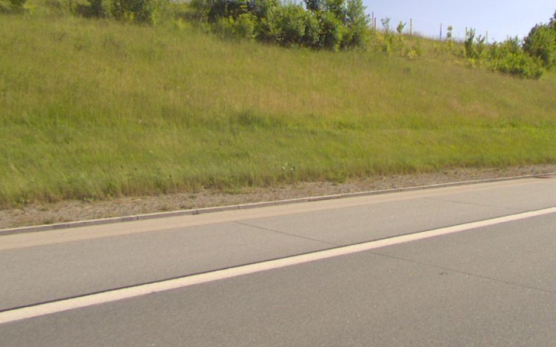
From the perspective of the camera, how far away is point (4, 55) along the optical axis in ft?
49.6

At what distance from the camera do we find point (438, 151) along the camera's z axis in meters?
19.1

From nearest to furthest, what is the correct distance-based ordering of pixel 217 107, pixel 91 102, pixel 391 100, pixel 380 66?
pixel 91 102, pixel 217 107, pixel 391 100, pixel 380 66

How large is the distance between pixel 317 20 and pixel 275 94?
32.7ft

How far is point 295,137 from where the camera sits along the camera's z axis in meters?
16.3

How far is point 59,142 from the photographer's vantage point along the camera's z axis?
476 inches

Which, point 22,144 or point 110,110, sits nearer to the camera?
point 22,144

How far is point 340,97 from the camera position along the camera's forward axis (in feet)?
69.5

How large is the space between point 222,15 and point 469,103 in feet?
38.1

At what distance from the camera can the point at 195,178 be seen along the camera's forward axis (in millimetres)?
12351

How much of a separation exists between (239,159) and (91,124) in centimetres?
346

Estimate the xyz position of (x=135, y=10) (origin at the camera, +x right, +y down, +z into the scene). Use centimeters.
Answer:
(-568, -627, 2298)

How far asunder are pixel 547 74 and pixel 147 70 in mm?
36606

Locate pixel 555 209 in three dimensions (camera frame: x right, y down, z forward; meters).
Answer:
(4.94, 0.61, 10.58)

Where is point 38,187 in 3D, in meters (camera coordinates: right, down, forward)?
(-4.16, 0.23, 10.24)

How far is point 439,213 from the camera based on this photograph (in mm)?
9903

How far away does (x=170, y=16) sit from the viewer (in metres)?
24.4

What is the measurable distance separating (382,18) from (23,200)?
2948cm

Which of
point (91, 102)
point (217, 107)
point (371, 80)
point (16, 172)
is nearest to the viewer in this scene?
point (16, 172)

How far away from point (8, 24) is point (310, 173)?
1028cm

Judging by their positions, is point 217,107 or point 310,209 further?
point 217,107

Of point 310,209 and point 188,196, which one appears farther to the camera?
point 188,196

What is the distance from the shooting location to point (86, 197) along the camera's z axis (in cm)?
1063
